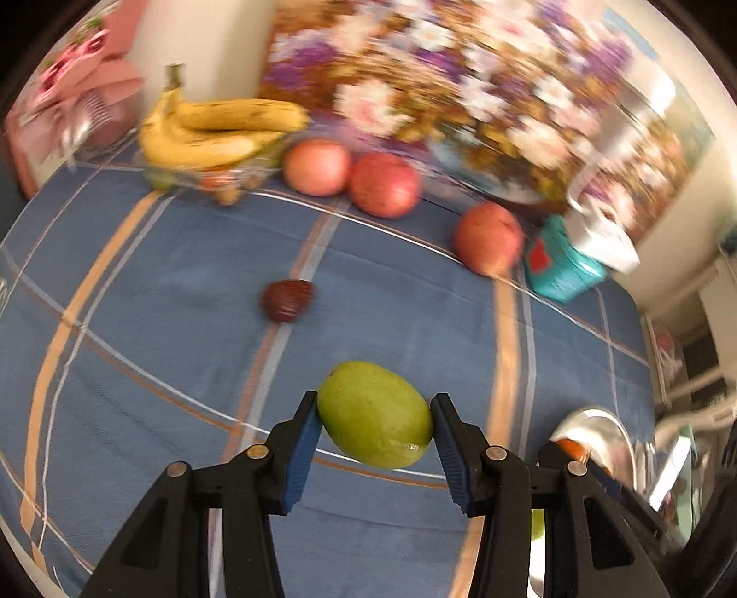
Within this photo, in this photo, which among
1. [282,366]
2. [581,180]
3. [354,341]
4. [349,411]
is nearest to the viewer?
[349,411]

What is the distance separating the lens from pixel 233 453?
17.1 cm

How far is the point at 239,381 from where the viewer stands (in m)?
0.195

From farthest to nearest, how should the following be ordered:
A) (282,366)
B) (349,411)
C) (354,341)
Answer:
(354,341)
(282,366)
(349,411)

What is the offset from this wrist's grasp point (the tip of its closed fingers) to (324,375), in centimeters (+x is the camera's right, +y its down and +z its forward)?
(-3.7, 0.6, 8.4)

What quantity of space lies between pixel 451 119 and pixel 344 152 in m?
0.128

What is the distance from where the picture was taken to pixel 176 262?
0.714 ft

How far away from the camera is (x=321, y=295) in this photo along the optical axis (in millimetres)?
240

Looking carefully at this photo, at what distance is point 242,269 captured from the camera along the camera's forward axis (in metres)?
0.233

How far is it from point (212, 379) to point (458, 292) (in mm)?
240

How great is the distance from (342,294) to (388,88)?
23.9 centimetres

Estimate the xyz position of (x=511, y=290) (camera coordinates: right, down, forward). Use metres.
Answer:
(0.162, -0.038, 0.303)

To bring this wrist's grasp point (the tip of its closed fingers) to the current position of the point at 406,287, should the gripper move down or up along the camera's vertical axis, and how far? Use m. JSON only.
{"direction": "up", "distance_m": 0.068}

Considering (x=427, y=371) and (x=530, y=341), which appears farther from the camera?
(x=530, y=341)

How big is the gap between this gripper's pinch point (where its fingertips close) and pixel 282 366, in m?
0.105

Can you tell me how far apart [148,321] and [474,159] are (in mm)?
382

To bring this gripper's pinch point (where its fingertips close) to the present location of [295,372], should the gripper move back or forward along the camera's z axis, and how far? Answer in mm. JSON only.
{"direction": "forward", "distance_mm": 79}

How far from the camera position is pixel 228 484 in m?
0.058

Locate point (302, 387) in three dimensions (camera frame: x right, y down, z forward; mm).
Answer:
(-53, 49, 206)

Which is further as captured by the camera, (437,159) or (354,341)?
(437,159)

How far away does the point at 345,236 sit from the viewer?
10.76 inches

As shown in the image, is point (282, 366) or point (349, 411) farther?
point (282, 366)

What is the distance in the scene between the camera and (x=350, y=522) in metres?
0.170

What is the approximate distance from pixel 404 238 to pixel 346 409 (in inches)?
9.35

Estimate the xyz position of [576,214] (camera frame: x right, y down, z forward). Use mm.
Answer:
(230, -123, 242)

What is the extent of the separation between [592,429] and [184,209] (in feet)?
1.738

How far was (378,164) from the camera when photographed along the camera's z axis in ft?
0.851
